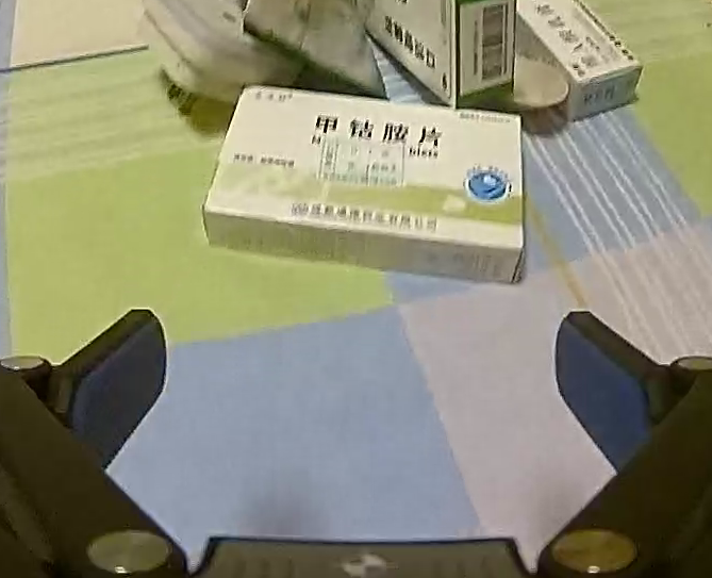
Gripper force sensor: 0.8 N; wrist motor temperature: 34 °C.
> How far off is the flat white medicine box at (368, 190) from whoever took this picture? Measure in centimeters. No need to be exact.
The camera's distance to the flat white medicine box at (368, 190) comes out to 29 centimeters.
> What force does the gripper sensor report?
0.8 N
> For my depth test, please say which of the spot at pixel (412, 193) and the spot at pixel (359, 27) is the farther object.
Depth comparison of the spot at pixel (412, 193) and the spot at pixel (359, 27): the farther is the spot at pixel (359, 27).
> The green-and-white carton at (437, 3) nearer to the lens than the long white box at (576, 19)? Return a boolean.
True
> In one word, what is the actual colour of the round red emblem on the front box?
Blue
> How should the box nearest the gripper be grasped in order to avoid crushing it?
Gently, by opposite sides
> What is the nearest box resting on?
A multicoloured patterned cloth
